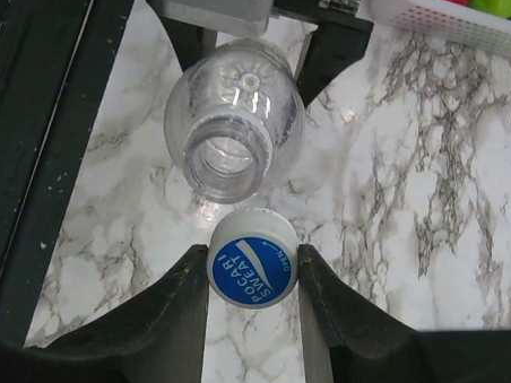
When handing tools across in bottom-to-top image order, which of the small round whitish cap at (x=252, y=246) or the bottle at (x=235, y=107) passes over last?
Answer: The bottle.
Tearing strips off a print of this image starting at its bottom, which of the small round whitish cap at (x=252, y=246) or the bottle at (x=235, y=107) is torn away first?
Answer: The small round whitish cap.
